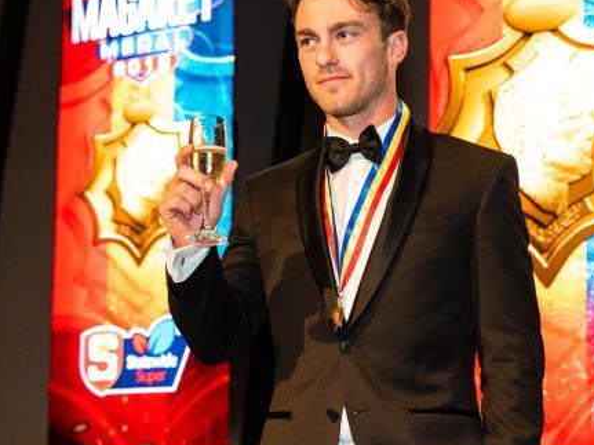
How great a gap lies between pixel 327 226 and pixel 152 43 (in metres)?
2.16

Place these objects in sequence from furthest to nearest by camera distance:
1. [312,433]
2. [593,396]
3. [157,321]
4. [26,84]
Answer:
1. [26,84]
2. [157,321]
3. [593,396]
4. [312,433]

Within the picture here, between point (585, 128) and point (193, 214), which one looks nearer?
point (193, 214)

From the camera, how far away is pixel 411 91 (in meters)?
4.22

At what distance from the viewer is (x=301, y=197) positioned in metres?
2.62

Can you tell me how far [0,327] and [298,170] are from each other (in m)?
2.69

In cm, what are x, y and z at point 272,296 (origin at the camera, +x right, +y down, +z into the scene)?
(-5, 16, 259)

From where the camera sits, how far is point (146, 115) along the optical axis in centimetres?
451

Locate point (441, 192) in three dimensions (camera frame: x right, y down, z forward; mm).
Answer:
(295, -62, 2517)

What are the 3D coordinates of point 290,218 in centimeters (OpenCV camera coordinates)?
(-1, -1, 264)

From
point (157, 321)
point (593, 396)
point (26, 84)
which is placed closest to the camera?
point (593, 396)

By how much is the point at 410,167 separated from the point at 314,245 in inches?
10.2

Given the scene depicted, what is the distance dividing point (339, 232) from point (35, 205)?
2799 millimetres

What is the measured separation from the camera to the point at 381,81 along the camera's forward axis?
262 cm

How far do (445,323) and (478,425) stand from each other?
0.69 ft

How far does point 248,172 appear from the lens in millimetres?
4444

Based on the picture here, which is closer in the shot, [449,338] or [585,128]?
[449,338]

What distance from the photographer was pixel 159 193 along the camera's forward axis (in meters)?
4.47

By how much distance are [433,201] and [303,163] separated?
36cm

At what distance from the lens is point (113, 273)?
14.9ft

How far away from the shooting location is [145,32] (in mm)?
4561

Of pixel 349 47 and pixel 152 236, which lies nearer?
pixel 349 47

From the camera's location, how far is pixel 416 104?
422cm
